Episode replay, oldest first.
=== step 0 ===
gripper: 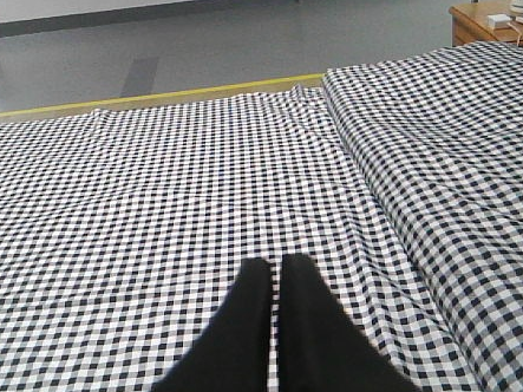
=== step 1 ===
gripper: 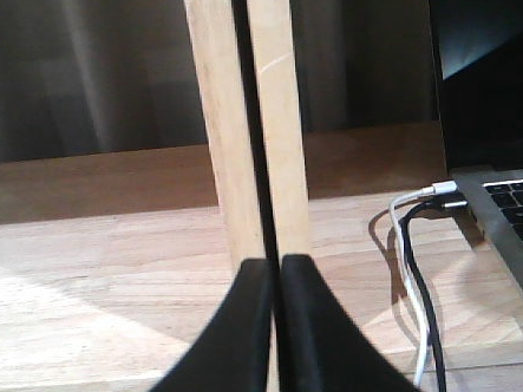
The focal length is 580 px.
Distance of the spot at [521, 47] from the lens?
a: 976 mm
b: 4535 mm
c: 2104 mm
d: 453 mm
d
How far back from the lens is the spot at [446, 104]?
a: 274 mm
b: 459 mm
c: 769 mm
b
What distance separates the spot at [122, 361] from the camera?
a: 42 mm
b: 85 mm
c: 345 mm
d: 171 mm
c
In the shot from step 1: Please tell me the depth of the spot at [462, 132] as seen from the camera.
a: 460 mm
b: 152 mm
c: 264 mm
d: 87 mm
a
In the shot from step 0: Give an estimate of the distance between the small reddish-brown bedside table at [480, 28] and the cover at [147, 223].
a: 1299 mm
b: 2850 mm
a
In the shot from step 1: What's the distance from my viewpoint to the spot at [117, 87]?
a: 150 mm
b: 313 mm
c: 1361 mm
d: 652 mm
d
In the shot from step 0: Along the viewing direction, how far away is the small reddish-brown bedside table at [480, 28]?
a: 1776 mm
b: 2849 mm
a
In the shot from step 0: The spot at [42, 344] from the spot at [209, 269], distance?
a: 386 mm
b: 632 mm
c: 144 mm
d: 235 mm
d
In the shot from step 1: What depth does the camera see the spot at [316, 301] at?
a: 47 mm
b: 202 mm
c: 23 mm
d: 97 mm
d
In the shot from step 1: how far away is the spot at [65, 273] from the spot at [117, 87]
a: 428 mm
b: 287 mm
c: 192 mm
b
